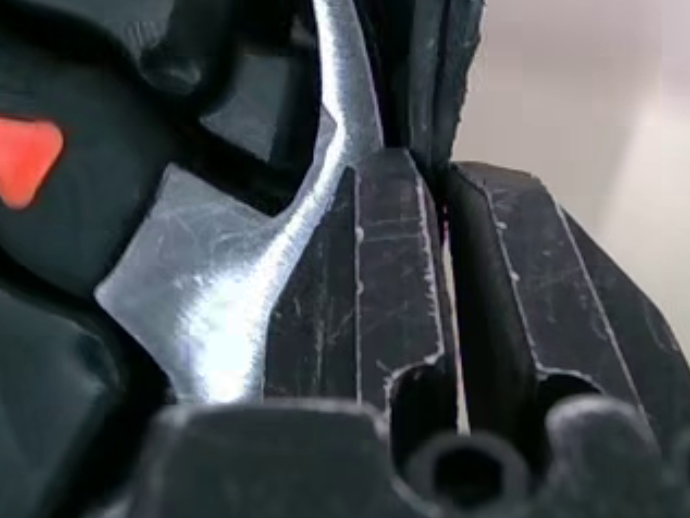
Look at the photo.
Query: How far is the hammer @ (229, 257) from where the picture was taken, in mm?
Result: 124mm
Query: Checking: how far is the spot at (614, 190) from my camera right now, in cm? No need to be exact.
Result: 16cm
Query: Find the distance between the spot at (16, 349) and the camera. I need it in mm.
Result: 130mm
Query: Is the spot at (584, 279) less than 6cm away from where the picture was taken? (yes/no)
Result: No
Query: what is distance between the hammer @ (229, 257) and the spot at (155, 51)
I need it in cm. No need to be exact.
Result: 3cm
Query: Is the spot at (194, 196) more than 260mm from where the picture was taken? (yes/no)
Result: No
